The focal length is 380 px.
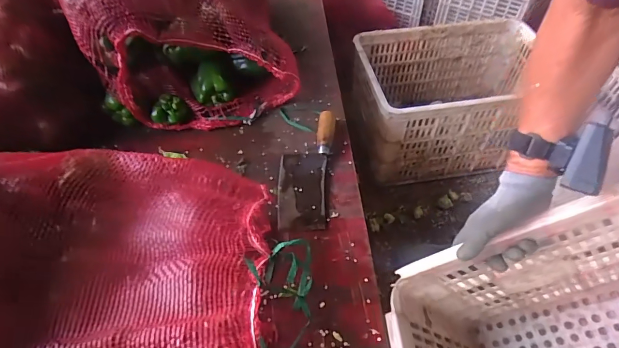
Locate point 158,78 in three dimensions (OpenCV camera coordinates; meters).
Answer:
(-0.336, -0.214, 0.842)

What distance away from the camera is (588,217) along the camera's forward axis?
0.46 metres

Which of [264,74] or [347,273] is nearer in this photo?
[347,273]

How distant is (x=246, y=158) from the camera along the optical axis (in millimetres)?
754

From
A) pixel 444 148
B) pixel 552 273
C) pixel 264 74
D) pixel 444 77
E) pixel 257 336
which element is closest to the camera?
pixel 257 336

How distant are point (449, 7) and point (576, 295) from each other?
50.41 inches

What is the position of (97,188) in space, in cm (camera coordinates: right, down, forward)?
(-30.2, 2.0, 54.0)

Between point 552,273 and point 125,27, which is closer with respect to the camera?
point 552,273

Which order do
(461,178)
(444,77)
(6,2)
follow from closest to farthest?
1. (6,2)
2. (461,178)
3. (444,77)

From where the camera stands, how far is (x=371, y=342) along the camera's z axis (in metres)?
0.51

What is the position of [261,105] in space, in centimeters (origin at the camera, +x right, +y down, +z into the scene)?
(-10.4, -14.9, 82.2)

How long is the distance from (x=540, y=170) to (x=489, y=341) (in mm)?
414

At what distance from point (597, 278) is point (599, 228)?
18.2 cm

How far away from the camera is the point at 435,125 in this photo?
3.353 feet

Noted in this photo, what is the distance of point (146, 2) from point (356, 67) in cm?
64.0

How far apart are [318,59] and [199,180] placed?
0.55m

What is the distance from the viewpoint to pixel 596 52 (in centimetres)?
38.7

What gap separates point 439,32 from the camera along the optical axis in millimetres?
1217

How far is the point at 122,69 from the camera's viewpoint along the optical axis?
735 mm

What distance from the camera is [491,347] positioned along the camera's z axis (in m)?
0.70

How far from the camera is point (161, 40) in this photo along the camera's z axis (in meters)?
0.75

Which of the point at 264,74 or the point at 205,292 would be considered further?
the point at 264,74

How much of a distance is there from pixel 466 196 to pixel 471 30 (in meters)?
0.54
